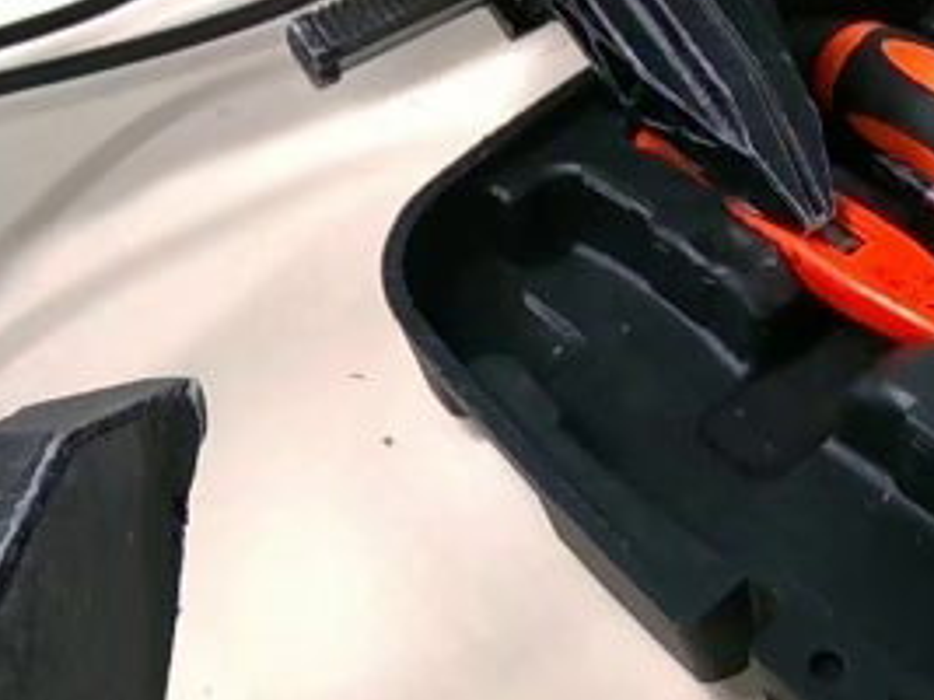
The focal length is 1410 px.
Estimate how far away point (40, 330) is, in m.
0.29
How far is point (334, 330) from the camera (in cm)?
28.2
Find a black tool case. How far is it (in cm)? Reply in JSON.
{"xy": [827, 512], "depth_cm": 22.8}
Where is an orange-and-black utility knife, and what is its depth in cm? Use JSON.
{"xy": [858, 260], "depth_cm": 24.6}
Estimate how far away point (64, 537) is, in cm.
7.3
